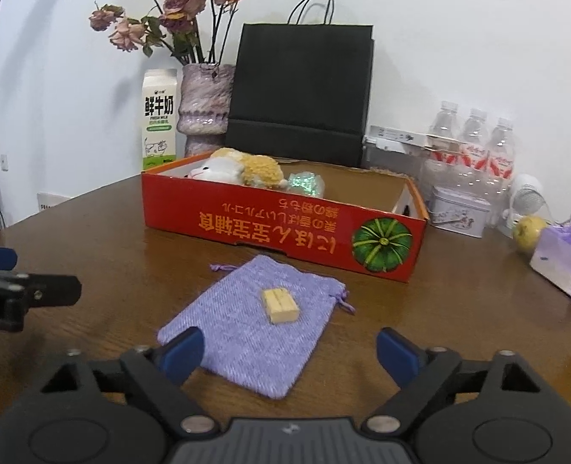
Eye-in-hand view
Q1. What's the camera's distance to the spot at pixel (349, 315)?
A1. 24.8 cm

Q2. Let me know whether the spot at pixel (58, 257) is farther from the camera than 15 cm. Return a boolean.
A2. true

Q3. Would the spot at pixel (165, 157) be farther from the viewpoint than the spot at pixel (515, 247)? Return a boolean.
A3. true

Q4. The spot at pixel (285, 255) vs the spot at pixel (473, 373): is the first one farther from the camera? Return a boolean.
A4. true

